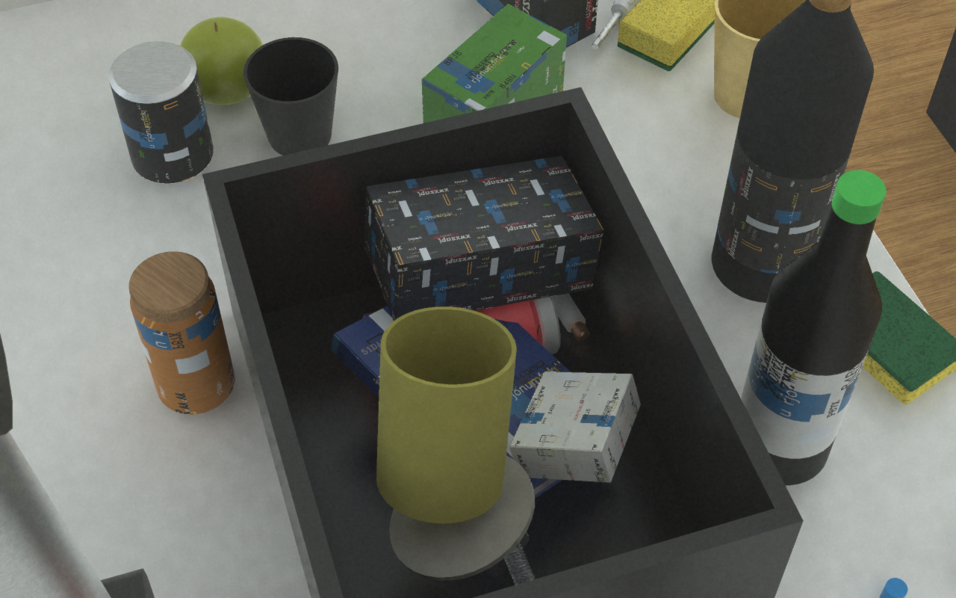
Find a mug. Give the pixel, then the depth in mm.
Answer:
(444, 423), 906 mm

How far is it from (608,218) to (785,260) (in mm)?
168

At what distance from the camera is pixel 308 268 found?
1.187 meters

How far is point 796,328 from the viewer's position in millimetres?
976

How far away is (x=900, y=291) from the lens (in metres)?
1.202

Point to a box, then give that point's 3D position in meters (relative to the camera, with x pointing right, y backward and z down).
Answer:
(576, 426), at (0.068, -1.007, 0.088)

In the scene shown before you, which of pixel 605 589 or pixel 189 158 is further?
pixel 189 158

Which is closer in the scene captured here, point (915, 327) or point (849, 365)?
point (849, 365)

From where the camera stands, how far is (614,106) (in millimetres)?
1364

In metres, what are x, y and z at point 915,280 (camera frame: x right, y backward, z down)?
(0.718, -2.397, -0.030)

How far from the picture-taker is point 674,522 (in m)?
1.098

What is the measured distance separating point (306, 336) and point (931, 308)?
1.455 meters

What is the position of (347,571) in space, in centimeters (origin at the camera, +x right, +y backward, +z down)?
(-9.6, -107.3, 20.0)

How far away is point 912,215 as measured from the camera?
8.141ft

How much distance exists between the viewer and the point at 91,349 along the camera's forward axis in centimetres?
119.6

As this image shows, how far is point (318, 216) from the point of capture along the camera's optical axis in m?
1.141

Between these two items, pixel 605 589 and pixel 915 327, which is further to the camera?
pixel 915 327

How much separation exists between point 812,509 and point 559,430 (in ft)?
0.761

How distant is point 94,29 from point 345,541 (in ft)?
2.042
